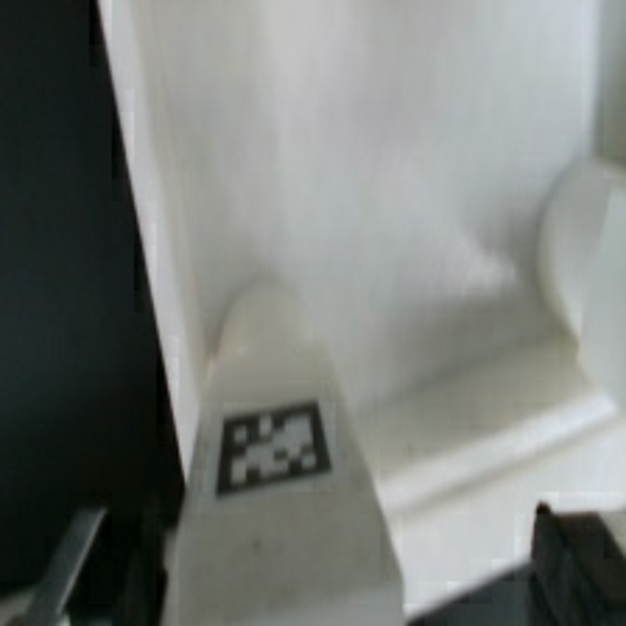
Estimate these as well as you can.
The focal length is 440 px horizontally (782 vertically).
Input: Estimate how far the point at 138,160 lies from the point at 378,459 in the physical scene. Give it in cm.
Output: 8.8 centimeters
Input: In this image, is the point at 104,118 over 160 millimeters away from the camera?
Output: no
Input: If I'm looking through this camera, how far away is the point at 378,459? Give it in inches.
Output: 5.7 inches
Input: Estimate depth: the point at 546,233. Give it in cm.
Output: 15.7 centimeters
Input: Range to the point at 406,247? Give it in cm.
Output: 15.2 centimeters
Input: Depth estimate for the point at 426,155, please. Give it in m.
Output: 0.146 meters
